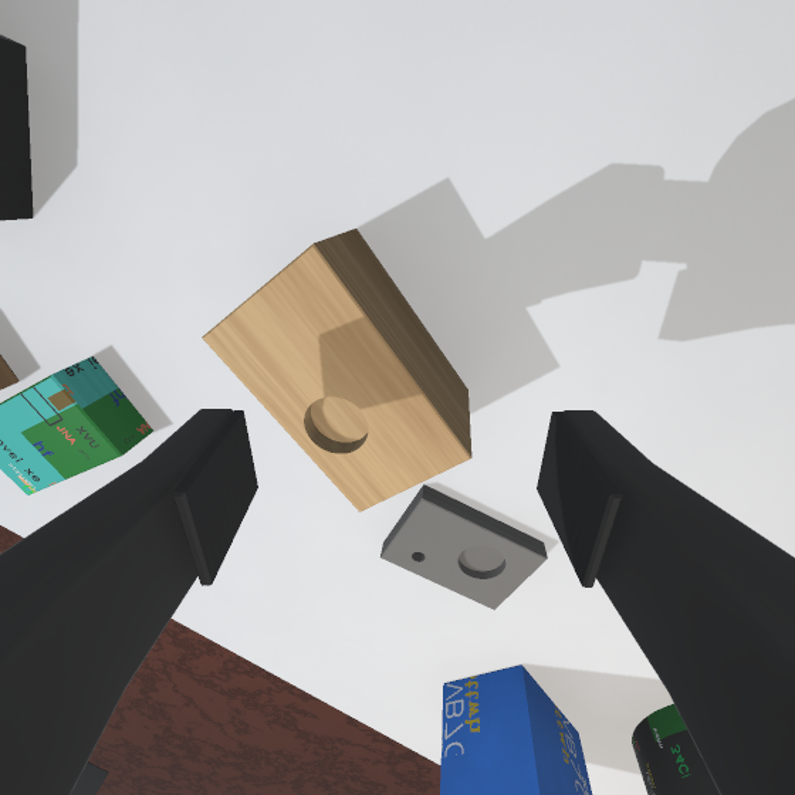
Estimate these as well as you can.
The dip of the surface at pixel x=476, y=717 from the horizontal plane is 90 deg.
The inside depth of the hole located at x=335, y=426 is 0.6 centimetres.
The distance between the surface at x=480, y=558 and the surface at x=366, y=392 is 12.0 centimetres.
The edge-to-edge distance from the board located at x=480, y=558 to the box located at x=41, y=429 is 12.1 centimetres.
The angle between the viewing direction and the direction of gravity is 28 deg.
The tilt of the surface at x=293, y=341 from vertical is 90 deg.
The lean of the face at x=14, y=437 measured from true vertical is 90 deg.
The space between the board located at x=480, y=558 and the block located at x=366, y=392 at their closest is 3.0 centimetres.
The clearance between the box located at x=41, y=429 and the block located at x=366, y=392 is 8.7 centimetres.
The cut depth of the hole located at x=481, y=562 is 0.4 centimetres.
